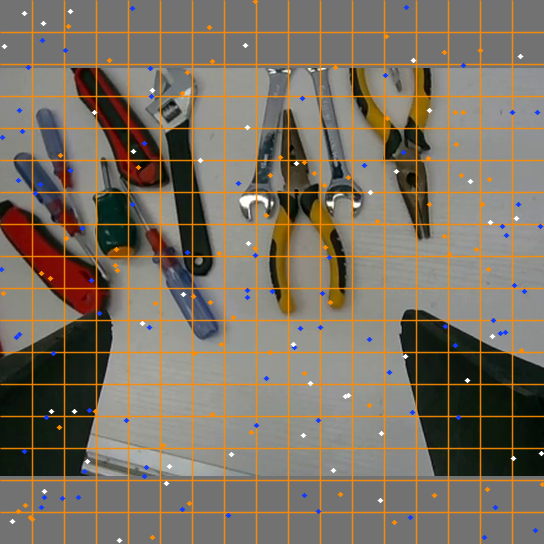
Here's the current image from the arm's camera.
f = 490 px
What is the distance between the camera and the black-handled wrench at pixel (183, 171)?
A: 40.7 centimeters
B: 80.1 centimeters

A: 40.7 centimeters

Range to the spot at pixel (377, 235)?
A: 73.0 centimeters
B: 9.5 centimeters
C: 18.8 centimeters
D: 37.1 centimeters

D: 37.1 centimeters

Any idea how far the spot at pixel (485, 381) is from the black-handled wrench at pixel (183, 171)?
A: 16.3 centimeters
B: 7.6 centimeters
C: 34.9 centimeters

C: 34.9 centimeters

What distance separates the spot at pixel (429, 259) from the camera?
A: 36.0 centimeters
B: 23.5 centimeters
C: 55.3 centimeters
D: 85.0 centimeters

A: 36.0 centimeters

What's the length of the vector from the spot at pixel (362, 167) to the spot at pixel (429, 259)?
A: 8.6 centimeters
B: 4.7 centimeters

A: 8.6 centimeters

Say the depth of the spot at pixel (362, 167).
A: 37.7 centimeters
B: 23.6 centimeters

A: 37.7 centimeters

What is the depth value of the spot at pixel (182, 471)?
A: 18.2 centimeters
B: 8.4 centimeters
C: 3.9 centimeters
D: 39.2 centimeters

D: 39.2 centimeters

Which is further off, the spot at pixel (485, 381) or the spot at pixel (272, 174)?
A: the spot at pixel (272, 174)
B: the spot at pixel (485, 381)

A: the spot at pixel (272, 174)

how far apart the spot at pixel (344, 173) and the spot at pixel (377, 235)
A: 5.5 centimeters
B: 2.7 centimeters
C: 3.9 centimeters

A: 5.5 centimeters

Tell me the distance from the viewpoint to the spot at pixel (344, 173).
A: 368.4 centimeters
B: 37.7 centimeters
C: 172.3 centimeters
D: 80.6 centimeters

B: 37.7 centimeters

